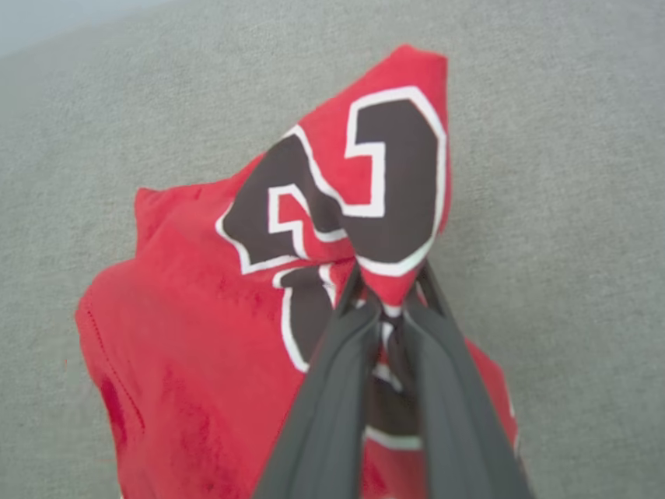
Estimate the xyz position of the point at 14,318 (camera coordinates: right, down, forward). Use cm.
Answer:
(-19.7, 4.2, 26.1)

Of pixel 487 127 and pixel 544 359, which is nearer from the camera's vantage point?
pixel 544 359

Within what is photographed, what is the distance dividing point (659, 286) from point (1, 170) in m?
0.448

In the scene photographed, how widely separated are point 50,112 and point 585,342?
41.7 cm

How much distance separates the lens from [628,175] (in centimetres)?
18.0

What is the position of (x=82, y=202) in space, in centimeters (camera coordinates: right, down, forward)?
(-16.7, -3.2, 27.8)

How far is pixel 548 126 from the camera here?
0.199 meters

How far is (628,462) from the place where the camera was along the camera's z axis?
0.146 m

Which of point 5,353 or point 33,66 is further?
point 33,66

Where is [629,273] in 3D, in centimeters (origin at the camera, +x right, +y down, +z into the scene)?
(14.5, 1.2, 16.7)

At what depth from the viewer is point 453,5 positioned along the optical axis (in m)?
0.252

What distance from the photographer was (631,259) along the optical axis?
16.8 cm

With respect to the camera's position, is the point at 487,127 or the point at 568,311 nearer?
the point at 568,311

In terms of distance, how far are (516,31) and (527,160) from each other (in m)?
0.099

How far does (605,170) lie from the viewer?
0.183 m

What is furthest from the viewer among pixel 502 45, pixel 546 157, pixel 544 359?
pixel 502 45

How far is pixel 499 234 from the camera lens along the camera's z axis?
188mm

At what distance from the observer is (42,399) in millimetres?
237

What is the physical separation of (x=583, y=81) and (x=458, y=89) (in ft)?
0.243

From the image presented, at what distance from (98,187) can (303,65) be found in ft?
0.535

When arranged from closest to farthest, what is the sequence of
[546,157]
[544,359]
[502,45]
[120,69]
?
[544,359]
[546,157]
[502,45]
[120,69]

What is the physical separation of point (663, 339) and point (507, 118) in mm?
139

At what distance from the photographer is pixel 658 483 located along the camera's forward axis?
0.140 meters
